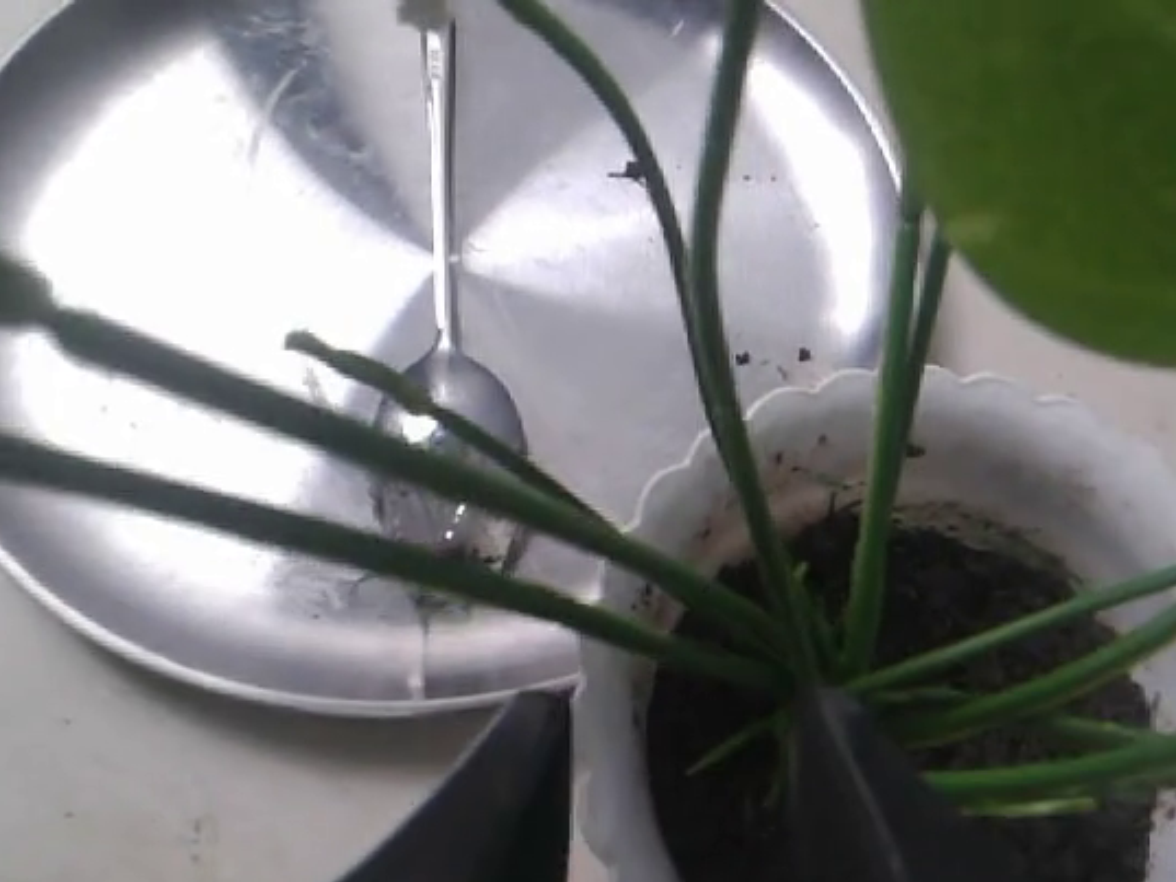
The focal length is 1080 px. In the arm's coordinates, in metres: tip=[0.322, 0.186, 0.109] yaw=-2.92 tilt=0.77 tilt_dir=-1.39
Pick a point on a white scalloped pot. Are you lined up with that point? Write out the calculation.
White scalloped pot: pixel (1023, 416)
Where the gripper would land if lowered straight down: (664, 819)
Gap right in the image: about 0.063 m
Gap up in the image: about 0.071 m
Image right, in the arm's axes = (cos(yaw), sin(yaw)) = (cos(-2.92), sin(-2.92)) = (-0.976, -0.220)
Image up, in the arm's axes = (-sin(yaw), cos(yaw)) = (0.220, -0.976)
Move = gap right * image right + gap up * image up = 0.063 * (-0.976, -0.220) + 0.071 * (0.220, -0.976) = (-0.046, -0.083) m
Target = tip + move = (0.322, 0.186) + (-0.046, -0.083) = (0.276, 0.103) m
Length of the move = sqrt((-0.046)^2 + (-0.083)^2) = 0.095 m
Lined up (within 0.02 m)? 0.095 >= 0.02, so no
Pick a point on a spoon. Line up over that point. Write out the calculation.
Spoon: pixel (443, 285)
Where the gripper would land if lowered straight down: (664, 819)
Gap right in the image: about -0.061 m
Gap up in the image: about 0.148 m
Image right, in the arm's axes = (cos(yaw), sin(yaw)) = (cos(-2.92), sin(-2.92)) = (-0.976, -0.220)
Image up, in the arm's axes = (-sin(yaw), cos(yaw)) = (0.220, -0.976)
Move = gap right * image right + gap up * image up = -0.061 * (-0.976, -0.220) + 0.148 * (0.220, -0.976) = (0.092, -0.131) m
Target = tip + move = (0.322, 0.186) + (0.092, -0.131) = (0.414, 0.055) m
Length of the move = sqrt(0.092^2 + (-0.131)^2) = 0.160 m
Lined up already (within 0.02 m)? 0.160 >= 0.02, so no
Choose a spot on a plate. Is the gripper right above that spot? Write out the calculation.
Plate: pixel (169, 263)
Where the gripper would land if lowered straight down: (664, 819)
Gap right in the image: about -0.133 m
Gap up in the image: about 0.149 m
Image right, in the arm's axes = (cos(yaw), sin(yaw)) = (cos(-2.92), sin(-2.92)) = (-0.976, -0.220)
Image up, in the arm's axes = (-sin(yaw), cos(yaw)) = (0.220, -0.976)
Move = gap right * image right + gap up * image up = -0.133 * (-0.976, -0.220) + 0.149 * (0.220, -0.976) = (0.163, -0.116) m
Target = tip + move = (0.322, 0.186) + (0.163, -0.116) = (0.485, 0.070) m
Length of the move = sqrt(0.163^2 + (-0.116)^2) = 0.200 m
Lined up (within 0.02 m)? 0.200 >= 0.02, so no
